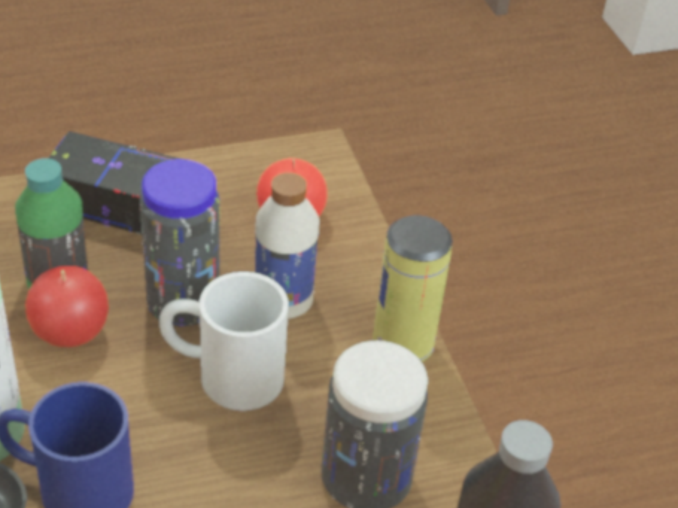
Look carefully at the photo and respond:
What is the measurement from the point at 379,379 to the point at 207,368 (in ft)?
0.584

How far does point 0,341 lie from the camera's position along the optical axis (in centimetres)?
86.8

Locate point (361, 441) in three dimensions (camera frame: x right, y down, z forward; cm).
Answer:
(1.6, 13.5, 86.4)

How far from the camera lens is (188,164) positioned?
0.990m

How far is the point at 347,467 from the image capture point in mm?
891

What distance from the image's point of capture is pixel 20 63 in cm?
276.3

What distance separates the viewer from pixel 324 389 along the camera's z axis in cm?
101.5

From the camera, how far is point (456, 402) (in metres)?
1.015

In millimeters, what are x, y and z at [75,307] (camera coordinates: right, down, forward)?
(-220, 45, 986)

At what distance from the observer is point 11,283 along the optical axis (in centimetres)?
107.7

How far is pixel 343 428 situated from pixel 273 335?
113 mm

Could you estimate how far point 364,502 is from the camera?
3.000 ft

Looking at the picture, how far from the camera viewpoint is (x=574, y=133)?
8.853 feet

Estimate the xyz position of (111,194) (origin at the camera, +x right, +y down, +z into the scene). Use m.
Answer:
(-0.213, -0.056, 1.109)
